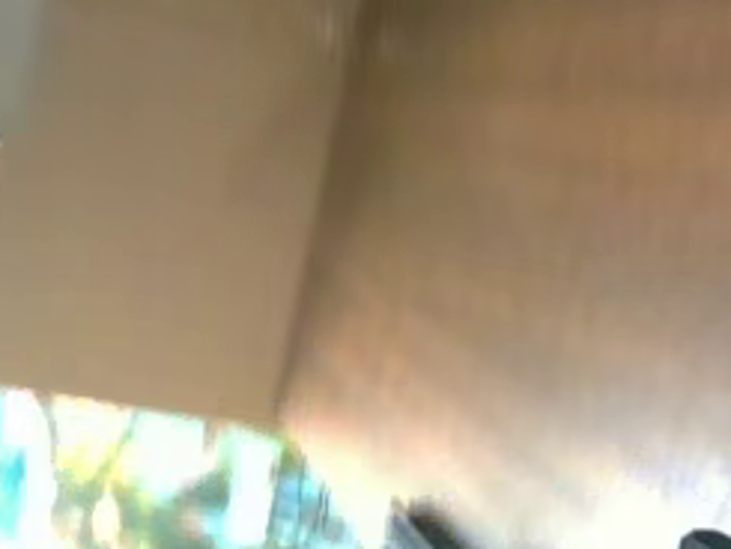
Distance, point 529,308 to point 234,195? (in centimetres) roughly 45.4 centimetres
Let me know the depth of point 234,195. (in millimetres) It's 949 millimetres away.
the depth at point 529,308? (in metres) I'd estimate 0.563 metres.
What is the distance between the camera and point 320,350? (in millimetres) 872 millimetres from the camera.
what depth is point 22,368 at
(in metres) Approximately 0.911 metres.
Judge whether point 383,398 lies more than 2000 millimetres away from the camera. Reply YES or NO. NO
